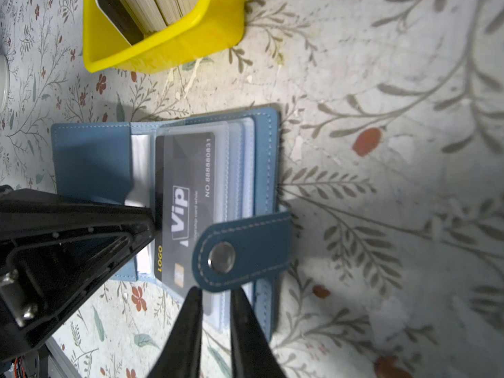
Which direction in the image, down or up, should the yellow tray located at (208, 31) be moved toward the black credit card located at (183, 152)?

down

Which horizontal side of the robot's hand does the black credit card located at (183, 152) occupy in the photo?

left

